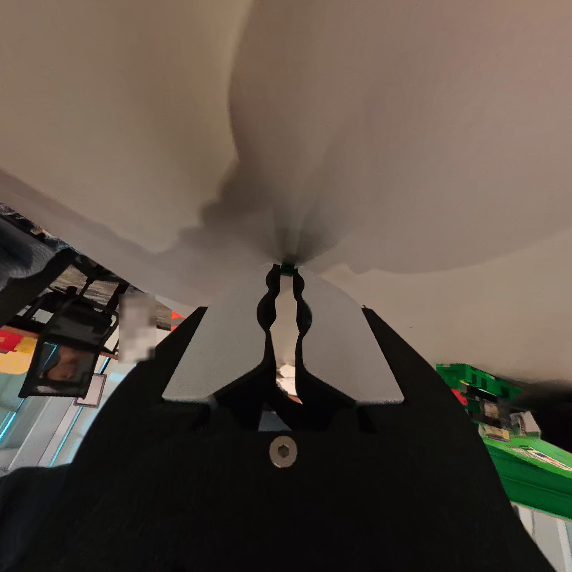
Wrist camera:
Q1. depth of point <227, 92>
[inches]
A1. It's roughly 2.7 in from the lens.

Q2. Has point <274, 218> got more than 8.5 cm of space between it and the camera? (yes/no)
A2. yes

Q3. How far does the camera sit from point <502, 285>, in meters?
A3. Close to 0.118 m.

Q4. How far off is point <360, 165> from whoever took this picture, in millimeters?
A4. Point <360, 165> sits about 79 mm away.

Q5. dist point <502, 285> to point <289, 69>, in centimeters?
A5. ~13.2 cm

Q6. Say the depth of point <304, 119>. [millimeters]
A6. The depth is 71 mm.

